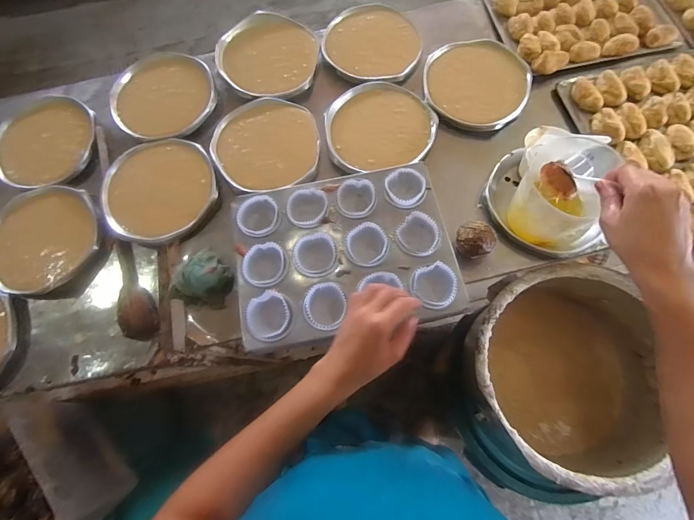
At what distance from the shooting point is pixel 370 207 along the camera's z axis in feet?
1.91

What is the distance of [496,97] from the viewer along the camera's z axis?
0.67 meters

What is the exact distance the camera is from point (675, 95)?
64.6cm

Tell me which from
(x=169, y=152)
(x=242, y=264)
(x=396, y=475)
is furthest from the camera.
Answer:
(x=169, y=152)

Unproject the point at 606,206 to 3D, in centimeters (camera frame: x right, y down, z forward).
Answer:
(28.6, -5.9, 39.2)

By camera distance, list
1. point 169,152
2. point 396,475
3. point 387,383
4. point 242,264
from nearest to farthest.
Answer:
point 396,475
point 242,264
point 169,152
point 387,383

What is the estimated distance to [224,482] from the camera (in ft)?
1.18

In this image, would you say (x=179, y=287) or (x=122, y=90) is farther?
(x=122, y=90)

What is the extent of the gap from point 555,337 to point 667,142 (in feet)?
1.37

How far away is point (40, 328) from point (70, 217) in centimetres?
19.8

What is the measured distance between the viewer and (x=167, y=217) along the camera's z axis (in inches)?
24.13

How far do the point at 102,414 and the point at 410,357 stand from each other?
39.23 inches

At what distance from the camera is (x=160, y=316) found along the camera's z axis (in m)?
0.59

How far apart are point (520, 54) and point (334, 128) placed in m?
0.40

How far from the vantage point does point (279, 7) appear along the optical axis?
2.13 m

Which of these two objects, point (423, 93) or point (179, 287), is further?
point (423, 93)

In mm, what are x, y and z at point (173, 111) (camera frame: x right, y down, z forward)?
(-342, -291, 700)

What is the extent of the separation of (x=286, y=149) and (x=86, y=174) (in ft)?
1.26

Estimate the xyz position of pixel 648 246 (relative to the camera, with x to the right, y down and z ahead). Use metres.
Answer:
(0.292, -0.013, 0.345)

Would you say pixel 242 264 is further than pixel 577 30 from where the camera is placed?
No

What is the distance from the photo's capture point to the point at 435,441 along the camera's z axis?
127.6cm

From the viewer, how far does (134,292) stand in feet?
1.93

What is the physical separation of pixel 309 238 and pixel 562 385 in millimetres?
617
